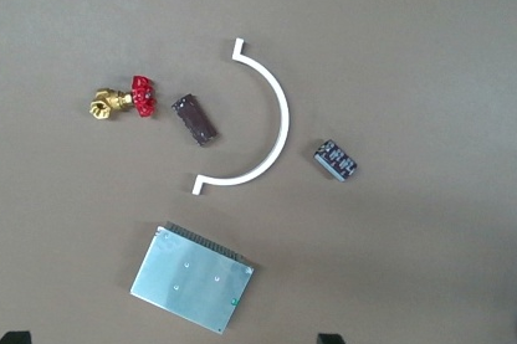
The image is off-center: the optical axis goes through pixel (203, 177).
[request] how far is the capacitor from the camera along each axis (x right, y down, z forward)? give three numbers in inches.
[reply] [-0.5, -2.8, 23.3]
